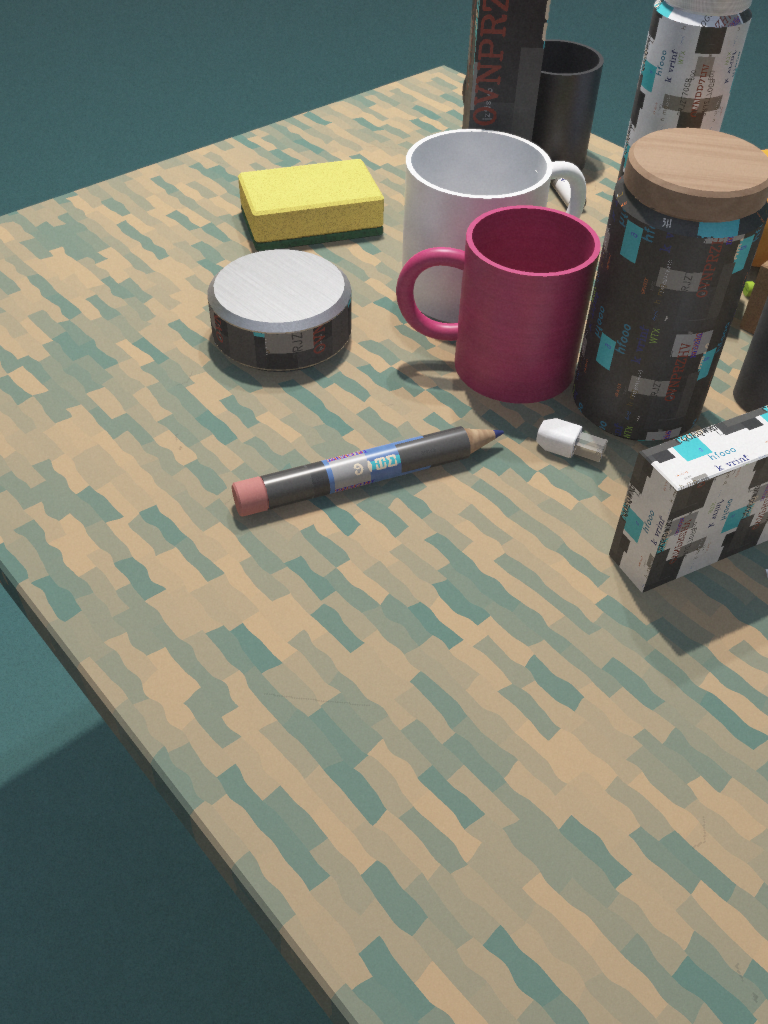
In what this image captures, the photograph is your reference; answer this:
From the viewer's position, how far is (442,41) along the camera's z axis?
2548 millimetres

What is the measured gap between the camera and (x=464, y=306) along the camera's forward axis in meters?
0.53

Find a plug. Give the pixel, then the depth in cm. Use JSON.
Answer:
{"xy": [569, 440], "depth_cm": 50.5}

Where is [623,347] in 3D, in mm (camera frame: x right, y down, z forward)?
(122, -83, 483)

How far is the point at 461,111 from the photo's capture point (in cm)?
81.0

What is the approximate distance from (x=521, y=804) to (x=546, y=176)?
361mm

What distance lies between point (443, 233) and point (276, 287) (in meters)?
0.10

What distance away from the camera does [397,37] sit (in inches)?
100.82

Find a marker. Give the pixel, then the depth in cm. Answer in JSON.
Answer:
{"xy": [357, 469], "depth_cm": 48.4}

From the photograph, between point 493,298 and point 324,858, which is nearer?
point 324,858

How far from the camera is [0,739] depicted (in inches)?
42.84

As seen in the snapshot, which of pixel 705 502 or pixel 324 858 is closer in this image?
pixel 324 858

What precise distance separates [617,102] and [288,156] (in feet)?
6.00

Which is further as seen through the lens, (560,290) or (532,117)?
(532,117)

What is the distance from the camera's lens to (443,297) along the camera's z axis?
58.8 centimetres

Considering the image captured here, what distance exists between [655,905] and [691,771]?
0.06 m

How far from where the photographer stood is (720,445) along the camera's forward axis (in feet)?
1.38

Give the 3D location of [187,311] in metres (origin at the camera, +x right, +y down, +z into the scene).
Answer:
(-0.124, -0.127, 0.602)

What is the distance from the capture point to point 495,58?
579 millimetres
